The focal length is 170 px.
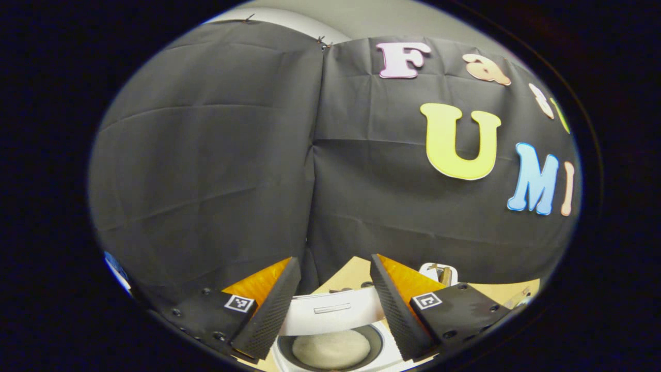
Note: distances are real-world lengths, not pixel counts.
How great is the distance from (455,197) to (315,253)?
90.5 cm

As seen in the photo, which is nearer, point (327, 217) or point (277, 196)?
point (277, 196)

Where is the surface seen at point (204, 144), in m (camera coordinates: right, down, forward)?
(-0.499, -0.194, 0.486)

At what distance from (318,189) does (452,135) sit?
721mm

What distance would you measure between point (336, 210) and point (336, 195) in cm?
9.1

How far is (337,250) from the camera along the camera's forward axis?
2.977 feet

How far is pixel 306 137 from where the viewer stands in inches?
31.69

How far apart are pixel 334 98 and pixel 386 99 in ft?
0.913

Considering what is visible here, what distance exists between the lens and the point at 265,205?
730 mm

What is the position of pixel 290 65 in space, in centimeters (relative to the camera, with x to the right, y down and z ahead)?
(-21.7, -74.5, 62.8)

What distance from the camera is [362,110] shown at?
68.4cm

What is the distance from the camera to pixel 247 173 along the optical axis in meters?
0.644

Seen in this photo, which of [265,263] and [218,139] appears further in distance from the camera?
[265,263]

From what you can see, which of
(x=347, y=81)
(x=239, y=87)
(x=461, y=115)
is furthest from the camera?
(x=347, y=81)

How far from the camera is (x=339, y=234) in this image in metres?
0.874

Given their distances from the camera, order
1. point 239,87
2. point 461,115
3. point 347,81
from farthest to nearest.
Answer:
1. point 347,81
2. point 239,87
3. point 461,115

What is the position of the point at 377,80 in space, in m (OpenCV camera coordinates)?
(0.224, -0.590, 0.614)

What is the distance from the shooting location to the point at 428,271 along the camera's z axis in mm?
388

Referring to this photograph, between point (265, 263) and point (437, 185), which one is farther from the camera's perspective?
point (265, 263)

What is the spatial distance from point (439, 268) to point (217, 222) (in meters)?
0.872

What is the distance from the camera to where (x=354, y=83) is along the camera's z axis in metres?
0.678

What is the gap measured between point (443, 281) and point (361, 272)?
1.387 feet

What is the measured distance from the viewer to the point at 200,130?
45.3 centimetres
